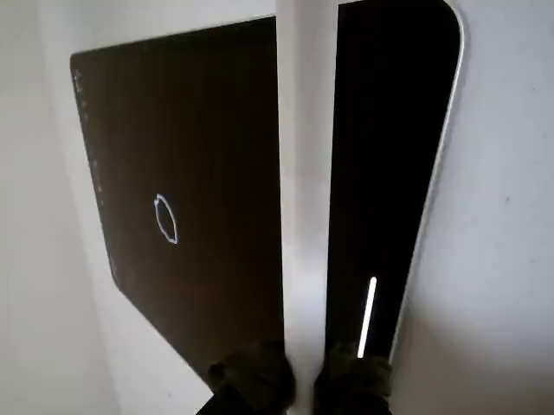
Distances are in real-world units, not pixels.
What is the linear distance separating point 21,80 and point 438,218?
42.3 cm

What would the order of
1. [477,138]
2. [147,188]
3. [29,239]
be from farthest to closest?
[29,239], [147,188], [477,138]

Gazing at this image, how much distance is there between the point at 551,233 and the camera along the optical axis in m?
0.081

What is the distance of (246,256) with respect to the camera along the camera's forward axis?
145 millimetres

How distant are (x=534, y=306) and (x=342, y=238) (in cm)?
5.9

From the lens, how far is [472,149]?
0.288 ft

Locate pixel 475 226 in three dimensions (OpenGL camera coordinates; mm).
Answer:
(69, 0, -94)

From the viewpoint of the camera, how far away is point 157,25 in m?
0.175

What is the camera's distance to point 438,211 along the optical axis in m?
0.099

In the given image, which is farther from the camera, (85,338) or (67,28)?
(85,338)

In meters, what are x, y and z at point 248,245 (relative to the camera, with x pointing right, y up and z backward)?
(-0.002, -0.009, -0.142)

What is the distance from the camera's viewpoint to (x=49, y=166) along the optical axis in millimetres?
369

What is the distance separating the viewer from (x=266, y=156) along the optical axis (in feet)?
0.386

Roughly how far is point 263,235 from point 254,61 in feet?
0.223

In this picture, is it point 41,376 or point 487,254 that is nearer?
point 487,254

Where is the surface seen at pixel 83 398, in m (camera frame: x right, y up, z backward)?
(-0.263, -0.266, -0.467)

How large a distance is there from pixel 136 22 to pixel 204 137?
110 mm

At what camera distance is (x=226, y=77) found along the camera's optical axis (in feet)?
0.398

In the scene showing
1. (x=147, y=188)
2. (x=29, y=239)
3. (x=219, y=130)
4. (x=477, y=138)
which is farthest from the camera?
(x=29, y=239)

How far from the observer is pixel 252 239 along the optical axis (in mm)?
138

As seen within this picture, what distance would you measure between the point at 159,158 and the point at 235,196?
0.233 feet

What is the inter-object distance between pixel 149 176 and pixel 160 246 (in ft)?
0.173

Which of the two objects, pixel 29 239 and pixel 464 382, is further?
pixel 29 239
